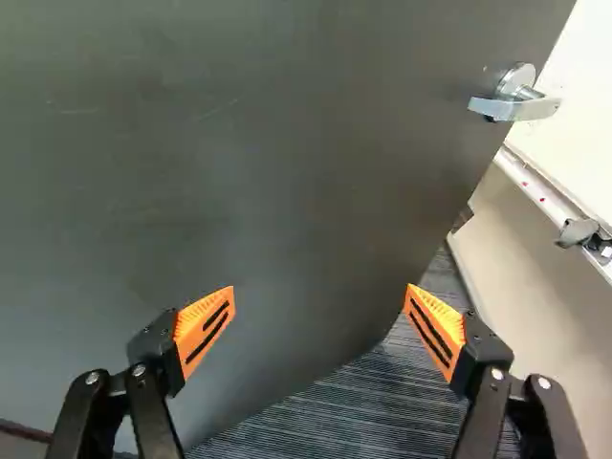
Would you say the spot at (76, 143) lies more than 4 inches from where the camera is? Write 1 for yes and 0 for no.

1

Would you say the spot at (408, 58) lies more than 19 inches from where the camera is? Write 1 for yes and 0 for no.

0

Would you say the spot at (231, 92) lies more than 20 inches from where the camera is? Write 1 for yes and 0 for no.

0

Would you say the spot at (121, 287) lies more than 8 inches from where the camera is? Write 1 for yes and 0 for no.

1

